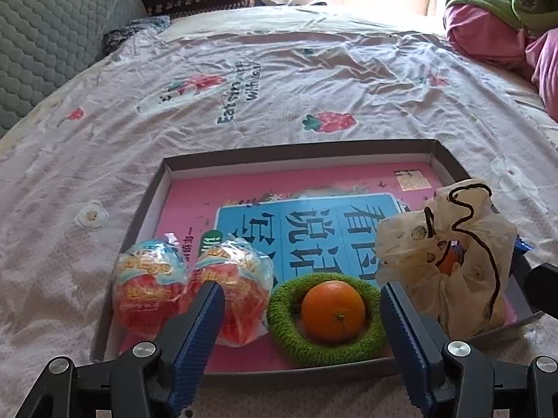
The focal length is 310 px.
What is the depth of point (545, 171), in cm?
33.6
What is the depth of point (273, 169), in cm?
32.8
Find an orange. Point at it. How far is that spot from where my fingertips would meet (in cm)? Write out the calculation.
Where the fingertips would meet: at (304, 287), depth ~ 13.1 cm
Orange: at (334, 312), depth ~ 17.2 cm
Ahead = object depth - fingertip depth = 17.2 - 13.1 = 4.1 cm
Right of the fingertips ~ 1.7 cm
Down from the fingertips ~ 2.6 cm
Total distance = sqrt(ahead**2 + right**2 + down**2) = sqrt(4.1**2 + 1.7**2 + 2.6**2) = 5.1 cm
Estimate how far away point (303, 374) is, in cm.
14.8
